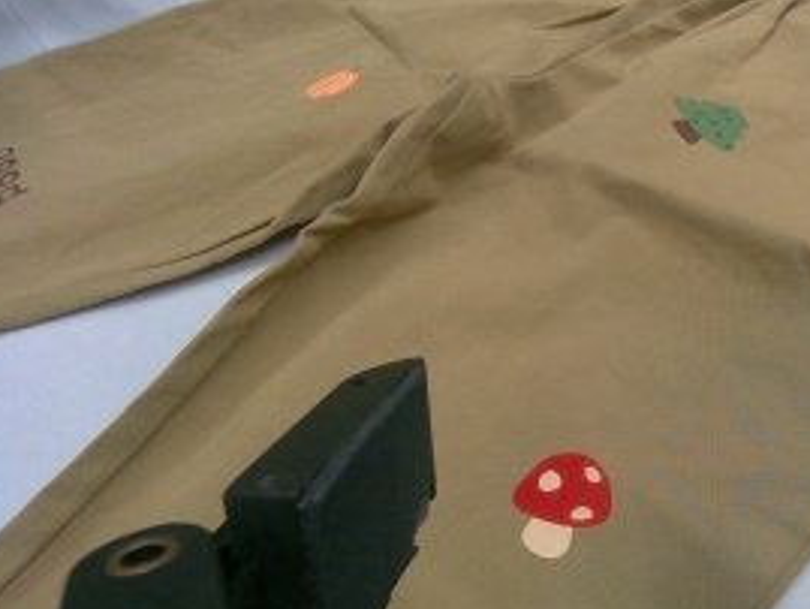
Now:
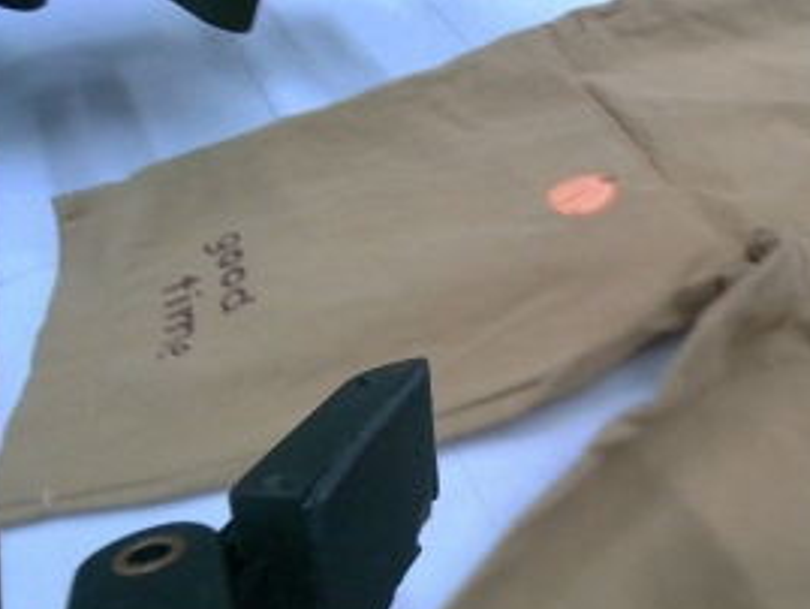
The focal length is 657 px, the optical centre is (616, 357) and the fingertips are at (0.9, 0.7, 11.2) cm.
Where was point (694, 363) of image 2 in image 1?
[387, 166]
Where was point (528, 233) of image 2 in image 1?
[283, 117]
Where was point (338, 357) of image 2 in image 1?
[109, 222]
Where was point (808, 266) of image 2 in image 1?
[499, 101]
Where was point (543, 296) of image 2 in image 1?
[293, 159]
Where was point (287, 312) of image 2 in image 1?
[59, 195]
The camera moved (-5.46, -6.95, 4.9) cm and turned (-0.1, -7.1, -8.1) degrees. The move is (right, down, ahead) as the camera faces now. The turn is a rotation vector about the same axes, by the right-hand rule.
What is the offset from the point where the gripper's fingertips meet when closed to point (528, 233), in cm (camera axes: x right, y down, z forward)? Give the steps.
In image 1: (283, 117)
Lens distortion: small
With the camera's turn undone = (283, 117) rotated by (0.1, 7.1, 8.1) degrees = (414, 91)
Shift in y = 91 − 233 = -142 px
Pixels from centre = 91 − 357 = -266 px
Depth = (focal length × move down − pixels from centre × move ahead) ÷ shift = (657 × (-6.95) − (-266) × 4.9) ÷ (-142) = (-4566.15 − (-1303.4)) ÷ (-142) = -3262.75 ÷ (-142) = 23.0 cm
Right of the camera = (x − centre x) × depth ÷ focal length = (528 − 616) × 23.0 ÷ 657 = -3.1 cm
Down from the camera = (y − centre y) × depth ÷ focal length = (233 − 357) × 23.0 ÷ 657 = -4.3 cm
From the fingertips = (right, down, depth) − fingertips = (-3.1, -4.3, 23.0) − (0.9, 0.7, 11.2) = (-4.0, -5.0, 11.8) cm
Between the fingers? no
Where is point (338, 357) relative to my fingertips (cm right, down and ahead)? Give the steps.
In image 1: (109, 222)
Lens distortion: small
With the camera's turn undone = (109, 222) rotated by (0.1, 7.1, 8.1) degrees = (249, 172)
Shift in y = 172 − 357 = -185 px
Pixels from centre = 172 − 357 = -185 px
Depth = (focal length × move down − pixels from centre × move ahead) ÷ shift = (657 × (-6.95) − (-185) × 4.9) ÷ (-185) = (-4566.15 − (-906.5)) ÷ (-185) = -3659.65 ÷ (-185) = 19.8 cm
Right of the camera = (x − centre x) × depth ÷ focal length = (338 − 616) × 19.8 ÷ 657 = -8.4 cm
Down from the camera = (y − centre y) × depth ÷ focal length = (357 − 357) × 19.8 ÷ 657 = 0.0 cm
From the fingertips = (right, down, depth) − fingertips = (-8.4, 0.0, 19.8) − (0.9, 0.7, 11.2) = (-9.3, -0.7, 8.6) cm
Between the fingers? no
